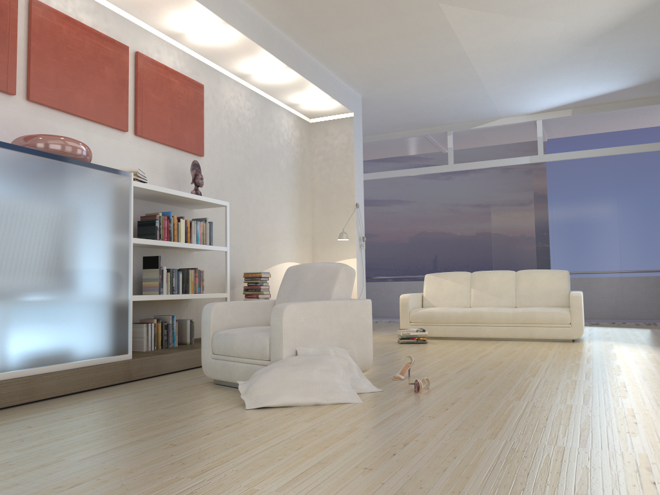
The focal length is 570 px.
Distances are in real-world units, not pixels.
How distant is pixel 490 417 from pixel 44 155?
3083 millimetres

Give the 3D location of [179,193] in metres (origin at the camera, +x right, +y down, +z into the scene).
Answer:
(-1.36, -0.48, 5.15)

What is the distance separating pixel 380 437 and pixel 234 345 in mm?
1567

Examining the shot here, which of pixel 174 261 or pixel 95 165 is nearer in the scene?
pixel 95 165

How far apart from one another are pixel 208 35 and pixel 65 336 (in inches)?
136

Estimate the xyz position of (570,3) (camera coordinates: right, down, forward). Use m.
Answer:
(2.50, -2.54, 5.96)

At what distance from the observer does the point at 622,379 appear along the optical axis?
3.92 metres

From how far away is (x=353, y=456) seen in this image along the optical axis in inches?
88.4

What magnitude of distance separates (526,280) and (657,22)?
130 inches

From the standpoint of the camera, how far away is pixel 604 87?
8.53 metres

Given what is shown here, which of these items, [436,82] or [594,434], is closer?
[594,434]

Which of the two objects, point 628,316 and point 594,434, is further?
point 628,316

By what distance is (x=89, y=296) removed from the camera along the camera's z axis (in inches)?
153

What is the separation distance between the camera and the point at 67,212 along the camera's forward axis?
3.77 metres

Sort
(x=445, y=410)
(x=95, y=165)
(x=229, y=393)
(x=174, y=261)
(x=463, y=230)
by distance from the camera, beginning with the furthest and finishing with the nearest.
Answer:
(x=463, y=230)
(x=174, y=261)
(x=95, y=165)
(x=229, y=393)
(x=445, y=410)

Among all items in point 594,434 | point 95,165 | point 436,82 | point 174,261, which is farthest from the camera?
point 436,82

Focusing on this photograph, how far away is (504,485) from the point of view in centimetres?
189

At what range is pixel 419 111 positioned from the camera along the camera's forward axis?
953 cm

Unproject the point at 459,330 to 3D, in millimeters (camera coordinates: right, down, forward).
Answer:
(1587, 1017, 7021)

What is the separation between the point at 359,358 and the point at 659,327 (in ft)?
21.5

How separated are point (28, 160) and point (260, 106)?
13.7 feet

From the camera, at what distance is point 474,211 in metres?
16.0

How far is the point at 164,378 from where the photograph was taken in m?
4.36
